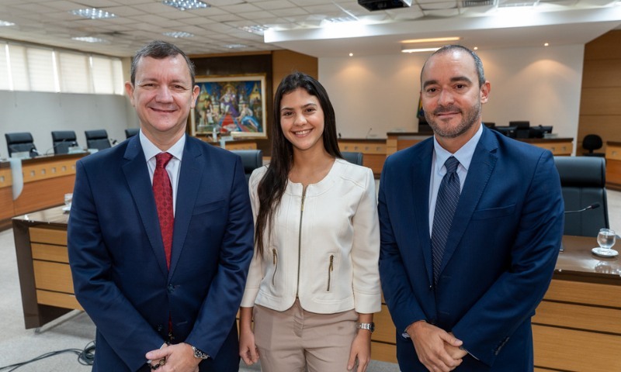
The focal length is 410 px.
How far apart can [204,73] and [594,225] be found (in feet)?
41.1

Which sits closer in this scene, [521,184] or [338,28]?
[521,184]

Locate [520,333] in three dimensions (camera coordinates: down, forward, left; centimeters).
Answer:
(49, 137, -70)

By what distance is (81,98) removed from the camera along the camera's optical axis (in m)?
11.8

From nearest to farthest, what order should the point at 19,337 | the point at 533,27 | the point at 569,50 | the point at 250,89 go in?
1. the point at 19,337
2. the point at 533,27
3. the point at 569,50
4. the point at 250,89

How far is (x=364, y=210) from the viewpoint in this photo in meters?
1.55

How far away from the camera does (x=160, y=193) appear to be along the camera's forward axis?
1409 mm

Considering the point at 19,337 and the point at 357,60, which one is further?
the point at 357,60

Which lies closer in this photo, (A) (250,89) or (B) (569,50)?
(B) (569,50)

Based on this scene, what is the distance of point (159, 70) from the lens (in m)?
1.33

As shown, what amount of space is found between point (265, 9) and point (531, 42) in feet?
20.7

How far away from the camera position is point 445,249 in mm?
1350

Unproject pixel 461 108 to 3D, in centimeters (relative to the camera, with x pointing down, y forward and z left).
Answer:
(-25, 133, -49)

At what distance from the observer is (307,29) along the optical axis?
8.96 meters

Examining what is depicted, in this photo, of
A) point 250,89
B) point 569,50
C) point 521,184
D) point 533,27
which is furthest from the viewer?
point 250,89

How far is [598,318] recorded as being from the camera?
2.00m

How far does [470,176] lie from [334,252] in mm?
543

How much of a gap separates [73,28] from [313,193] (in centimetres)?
939

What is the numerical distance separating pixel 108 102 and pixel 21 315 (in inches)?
423

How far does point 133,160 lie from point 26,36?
10.8 metres

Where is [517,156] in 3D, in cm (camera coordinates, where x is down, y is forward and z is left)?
(-10, 133, -67)

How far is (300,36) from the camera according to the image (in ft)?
29.6

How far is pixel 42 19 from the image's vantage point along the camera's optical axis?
309 inches
